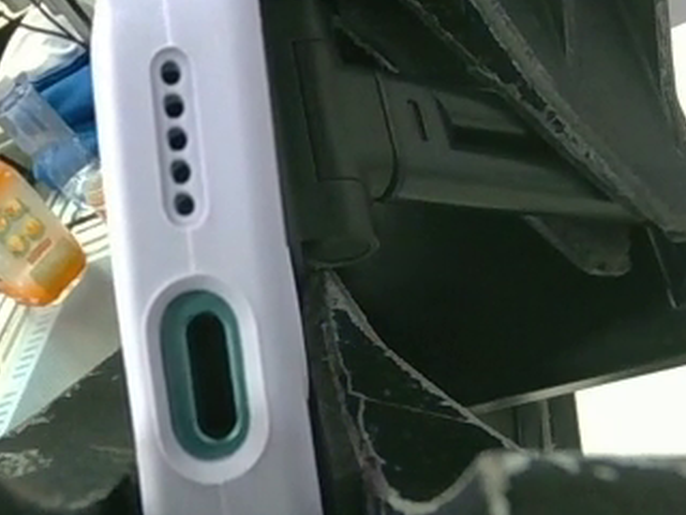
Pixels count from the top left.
- If I'm looking through this camera, how far away is pixel column 676, row 20?
A) 0.761 metres B) 0.495 metres
- A)
- In this picture, how far from the camera is pixel column 594, row 256?
A) 0.192 metres B) 0.095 metres
- A)
- Checking: how far is pixel column 515, row 112 from my camera right now?
A) 0.086 metres B) 0.181 metres C) 0.041 metres
- B)
- What's the 3D distance pixel column 464, row 181 to pixel column 562, row 22?
A) 0.067 metres B) 0.041 metres C) 0.025 metres
- B)
- How far back from the lens is pixel column 663, row 507?
A) 0.056 metres B) 0.088 metres C) 0.035 metres
- C)
- I'm trying to tell which is farther from the camera, pixel column 464, row 181 or pixel column 108, row 337.
A) pixel column 108, row 337 B) pixel column 464, row 181
- A)
- Estimate the distance between the camera and pixel column 562, row 22.
A) 0.104 metres B) 0.182 metres
- B)
